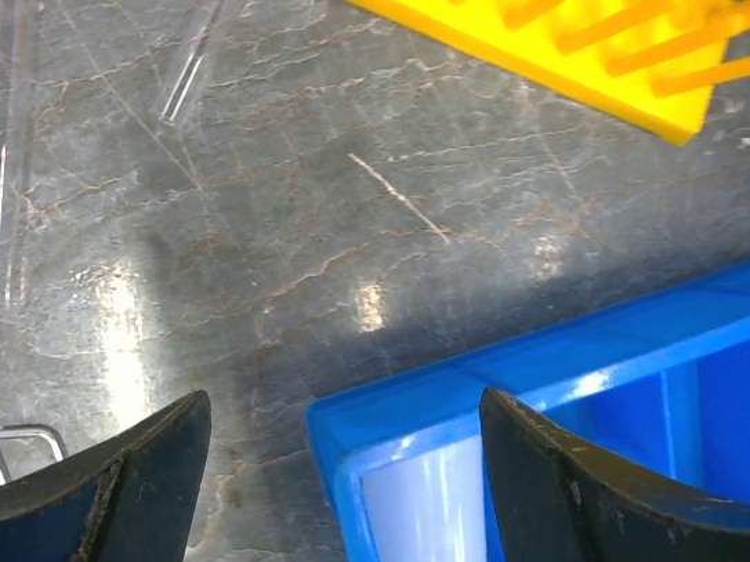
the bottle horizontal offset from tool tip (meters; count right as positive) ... 0.03
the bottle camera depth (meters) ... 0.24
